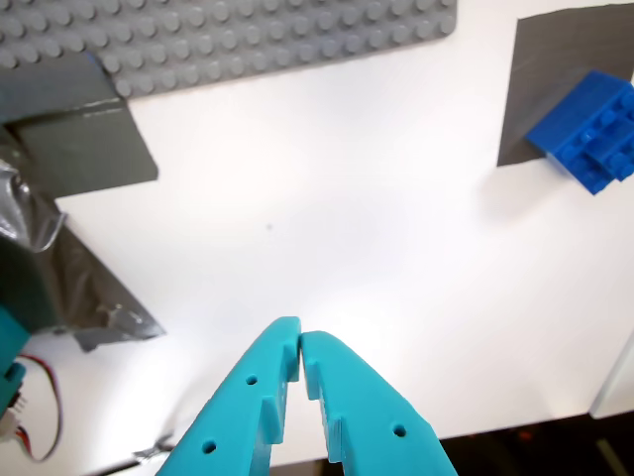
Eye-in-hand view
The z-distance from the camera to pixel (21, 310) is 152 mm.
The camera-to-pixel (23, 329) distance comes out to 158 mm.
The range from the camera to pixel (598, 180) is 128 mm.
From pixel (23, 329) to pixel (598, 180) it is 249 mm.
